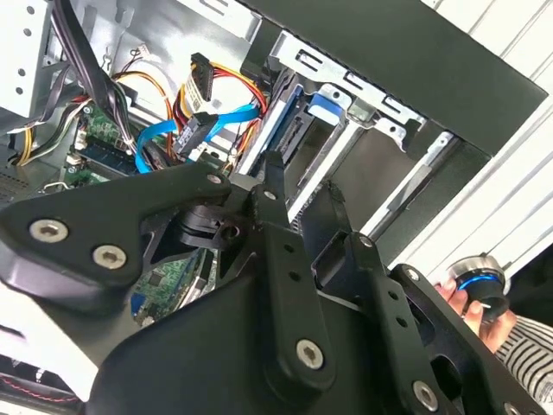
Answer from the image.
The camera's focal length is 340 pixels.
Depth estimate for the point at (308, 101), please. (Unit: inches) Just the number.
7.1
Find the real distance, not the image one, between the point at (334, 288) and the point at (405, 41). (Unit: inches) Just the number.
4.3
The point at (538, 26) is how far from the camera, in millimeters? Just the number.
300
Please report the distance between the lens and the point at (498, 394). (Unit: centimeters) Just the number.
7.9
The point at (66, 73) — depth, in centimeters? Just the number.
23.9
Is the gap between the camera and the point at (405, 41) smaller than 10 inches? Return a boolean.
true
